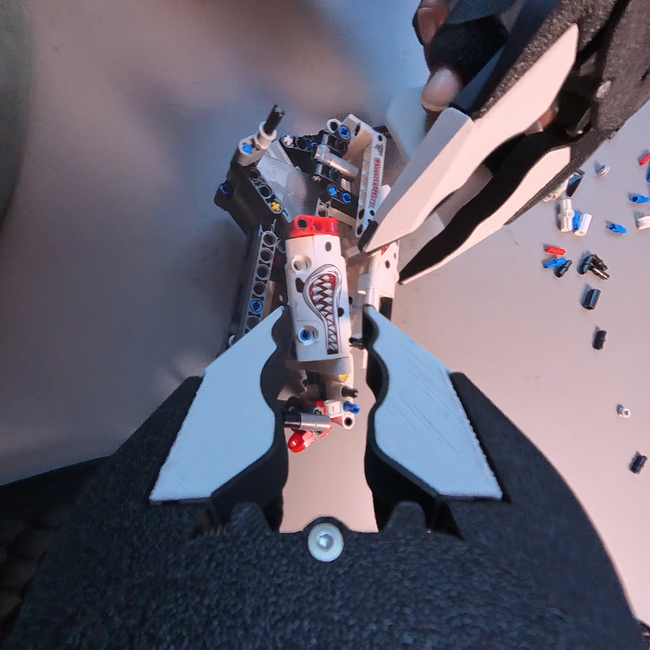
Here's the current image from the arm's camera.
Input: Estimate the camera's range to the pale table seen at (480, 372). (Unit: centimeters) Format: JSON
Output: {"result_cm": 23.1}
Input: Give me the depth of the spot at pixel (7, 374). (Unit: centimeters) Format: JSON
Output: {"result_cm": 17.9}
Input: Farther one, the spot at pixel (239, 493) or the spot at pixel (562, 403)? Format: JSON
Output: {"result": "spot at pixel (562, 403)"}
Input: How much farther away does the spot at pixel (359, 35) sit than the spot at pixel (144, 162) in centimeters? Format: JSON
Output: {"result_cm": 3.8}
Input: Estimate how far from the lens the spot at pixel (433, 339) is. (Unit: centimeters) Format: JSON
Output: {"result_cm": 22.8}
Input: Between the pale table seen at (480, 372) and the spot at pixel (7, 374), what's the distance in centimeters? Format: JSON
Output: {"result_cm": 30.2}
Input: If I'm looking through this camera, how far away is the spot at pixel (91, 23) in centimeters? Format: JSON
Output: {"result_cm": 21.2}
